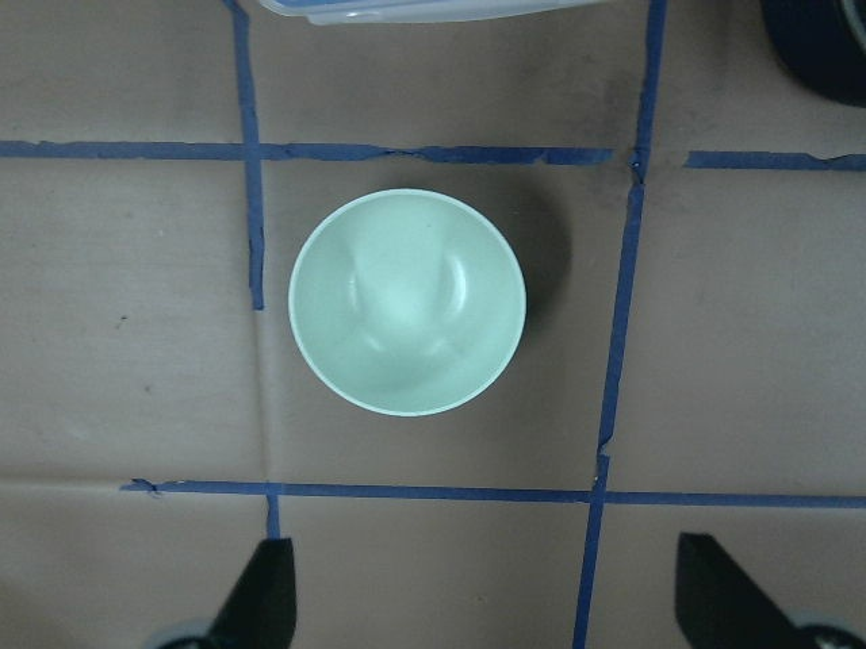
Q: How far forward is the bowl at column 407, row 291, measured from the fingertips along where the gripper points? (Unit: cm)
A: Looks like 22.4 cm.
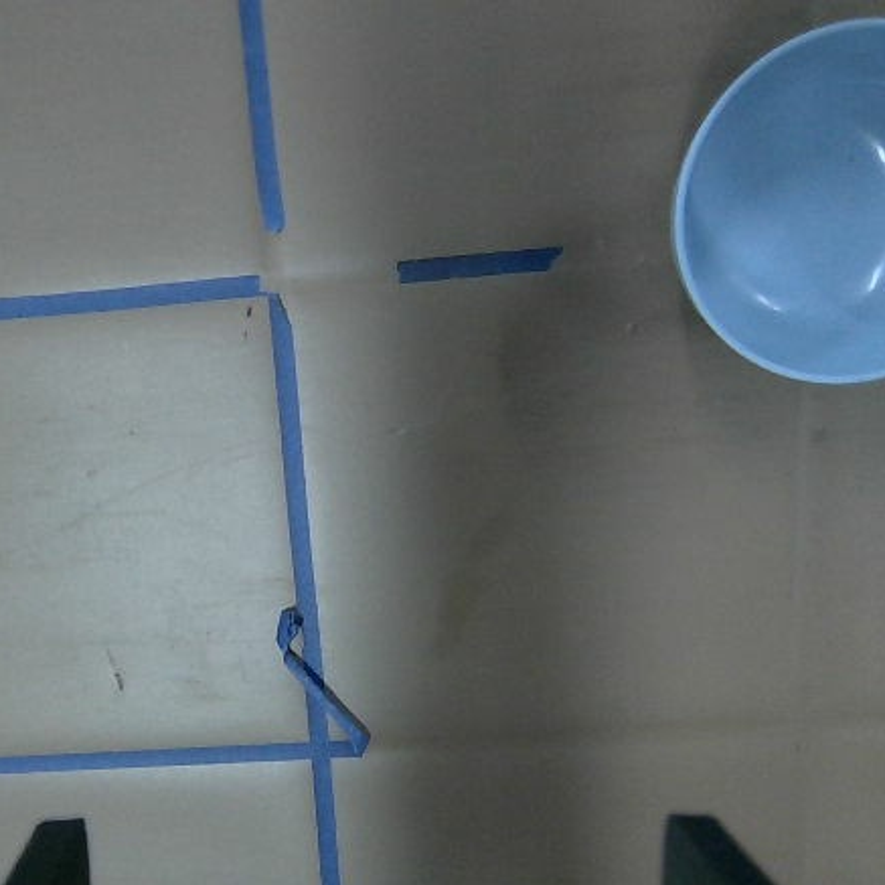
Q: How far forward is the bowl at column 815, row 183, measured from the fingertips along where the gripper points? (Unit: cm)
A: Looks like 25.6 cm.
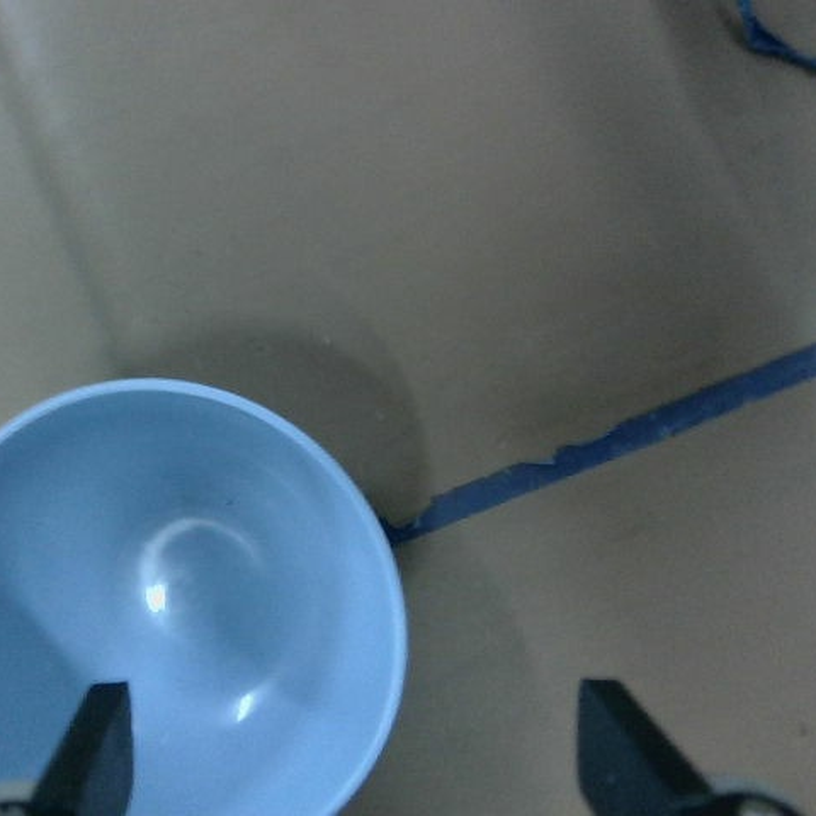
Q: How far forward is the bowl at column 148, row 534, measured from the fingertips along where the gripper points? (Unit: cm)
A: Looks like 9.3 cm.
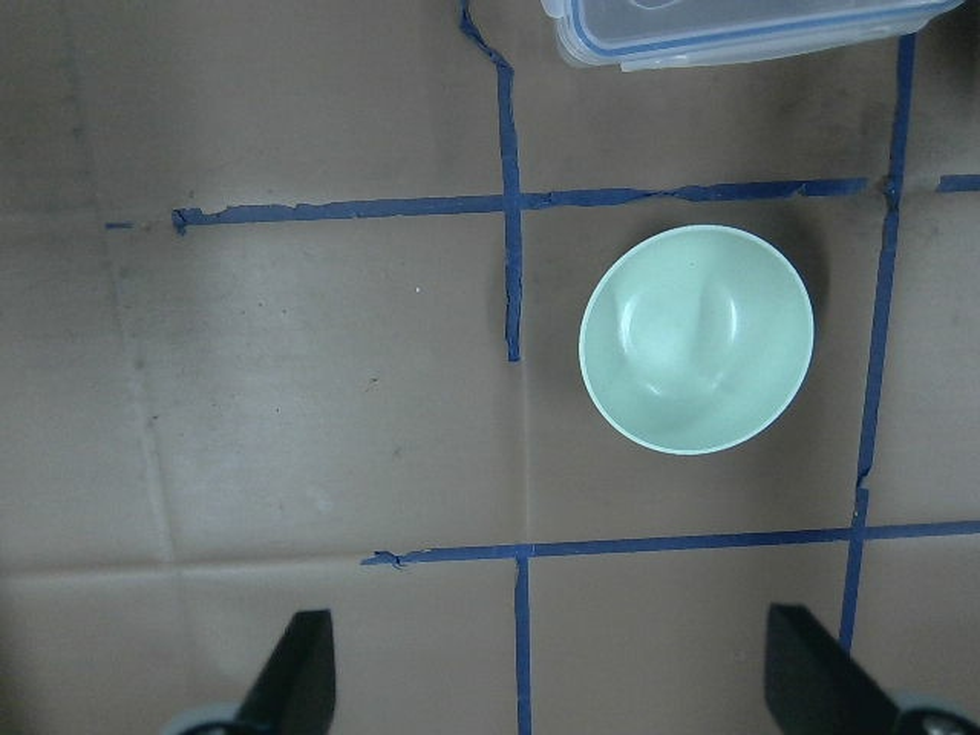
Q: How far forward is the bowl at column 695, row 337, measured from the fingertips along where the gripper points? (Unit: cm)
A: Looks like 30.3 cm.
